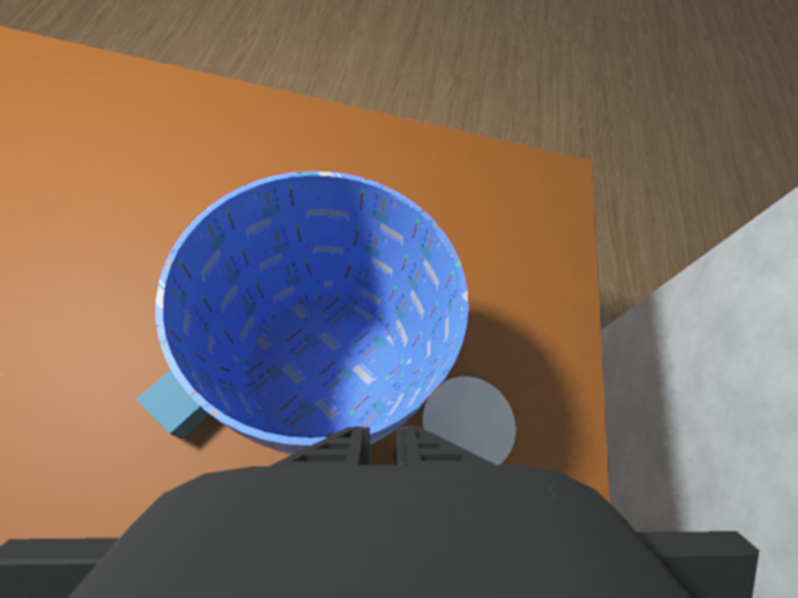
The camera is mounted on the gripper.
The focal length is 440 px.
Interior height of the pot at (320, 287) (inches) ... 7.1
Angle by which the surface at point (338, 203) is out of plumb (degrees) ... 2
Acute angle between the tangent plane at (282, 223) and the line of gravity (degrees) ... 4
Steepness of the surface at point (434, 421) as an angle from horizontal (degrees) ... 0
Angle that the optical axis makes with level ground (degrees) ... 62
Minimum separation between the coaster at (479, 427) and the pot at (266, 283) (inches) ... 1.2
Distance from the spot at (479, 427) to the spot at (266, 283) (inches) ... 10.7
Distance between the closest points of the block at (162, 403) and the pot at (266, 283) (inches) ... 0.9
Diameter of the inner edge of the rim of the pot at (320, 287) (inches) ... 8.3
